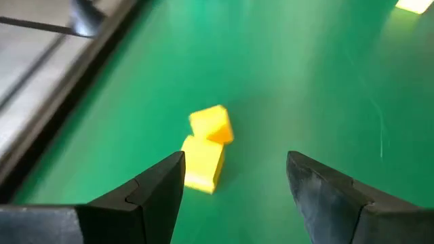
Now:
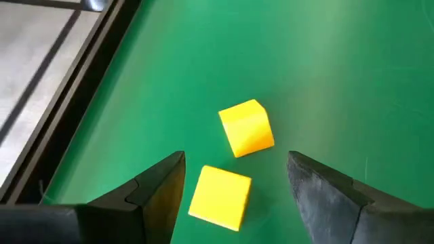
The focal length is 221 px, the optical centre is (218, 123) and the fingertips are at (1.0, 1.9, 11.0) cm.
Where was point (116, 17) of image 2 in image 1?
[105, 43]
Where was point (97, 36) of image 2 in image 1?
[84, 59]
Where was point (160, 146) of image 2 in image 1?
[138, 140]
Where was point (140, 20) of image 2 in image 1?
[126, 45]
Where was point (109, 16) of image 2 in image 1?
[98, 41]
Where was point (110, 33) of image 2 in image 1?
[99, 56]
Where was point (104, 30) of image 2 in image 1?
[93, 53]
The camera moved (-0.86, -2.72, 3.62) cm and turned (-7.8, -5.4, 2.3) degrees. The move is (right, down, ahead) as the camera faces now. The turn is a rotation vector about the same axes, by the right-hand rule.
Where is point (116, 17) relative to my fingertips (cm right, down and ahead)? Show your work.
Same point in image 1: (105, 43)
Lens distortion: small
Corrected for the turn = (105, 43) rotated by (7.8, 5.4, -2.3) degrees = (121, 16)
Parallax in x = 121 − 116 = 5 px, too small to triangulate
Depth ≈ 20.9 cm
Right of the camera ≈ -9.8 cm
Down from the camera ≈ -10.2 cm
Offset = (right, down, depth) − fingertips = (-9.8, -10.2, 20.9) − (1.0, 1.9, 11.0) = (-10.8, -12.1, 9.9) cm
Is that point where the fingertips would close? no
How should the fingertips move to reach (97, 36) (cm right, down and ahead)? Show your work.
Same point in image 1: (84, 59)
Lens distortion: small
Corrected for the turn = (84, 59) rotated by (7.8, 5.4, -2.3) degrees = (103, 34)
Parallax in x = 103 − 97 = 6 px, too small to triangulate
Depth ≈ 20.2 cm
Right of the camera ≈ -11.2 cm
Down from the camera ≈ -8.1 cm
Offset = (right, down, depth) − fingertips = (-11.2, -8.1, 20.2) − (1.0, 1.9, 11.0) = (-12.2, -10.0, 9.2) cm
Is that point where the fingertips would close? no
